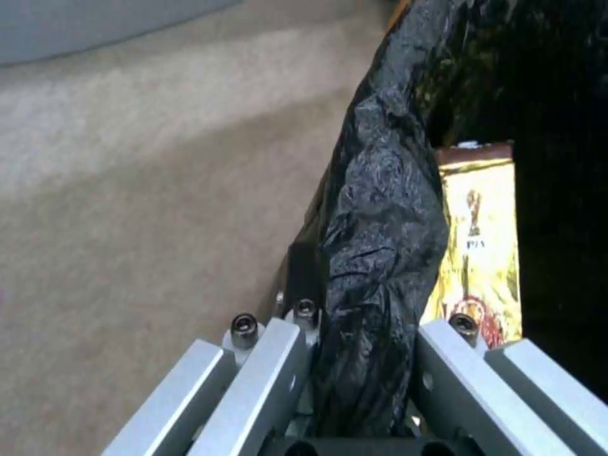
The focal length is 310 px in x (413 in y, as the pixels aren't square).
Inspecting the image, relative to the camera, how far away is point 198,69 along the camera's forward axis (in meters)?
0.450

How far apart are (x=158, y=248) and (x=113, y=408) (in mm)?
127

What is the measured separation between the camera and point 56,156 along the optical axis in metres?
0.335

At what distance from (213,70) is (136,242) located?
230 millimetres

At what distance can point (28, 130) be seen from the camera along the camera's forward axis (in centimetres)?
33.1

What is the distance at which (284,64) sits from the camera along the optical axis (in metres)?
0.528

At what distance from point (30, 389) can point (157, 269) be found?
12.8 cm

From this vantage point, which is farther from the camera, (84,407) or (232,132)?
(232,132)

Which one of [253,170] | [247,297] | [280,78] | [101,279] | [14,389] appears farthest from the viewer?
[280,78]

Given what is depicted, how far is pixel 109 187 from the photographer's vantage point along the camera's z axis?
1.140ft

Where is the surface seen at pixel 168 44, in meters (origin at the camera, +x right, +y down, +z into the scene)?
(-0.198, -0.201, 0.442)

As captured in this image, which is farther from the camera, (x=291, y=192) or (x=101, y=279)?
(x=291, y=192)

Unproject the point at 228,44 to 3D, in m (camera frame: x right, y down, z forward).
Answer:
(-0.123, -0.222, 0.491)

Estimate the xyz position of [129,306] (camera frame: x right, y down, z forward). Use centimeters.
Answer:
(-18.4, 6.0, 31.9)

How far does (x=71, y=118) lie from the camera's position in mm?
353

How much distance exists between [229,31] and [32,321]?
15.56 inches

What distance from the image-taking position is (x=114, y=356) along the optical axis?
301 mm

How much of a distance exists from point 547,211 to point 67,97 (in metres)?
0.479

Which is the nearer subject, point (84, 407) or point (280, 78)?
point (84, 407)

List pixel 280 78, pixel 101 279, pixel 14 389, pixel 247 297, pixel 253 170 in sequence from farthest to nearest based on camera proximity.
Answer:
pixel 280 78, pixel 253 170, pixel 247 297, pixel 101 279, pixel 14 389

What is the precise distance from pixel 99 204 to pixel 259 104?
243 mm

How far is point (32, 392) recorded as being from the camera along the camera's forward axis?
268mm

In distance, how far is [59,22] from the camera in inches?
13.46
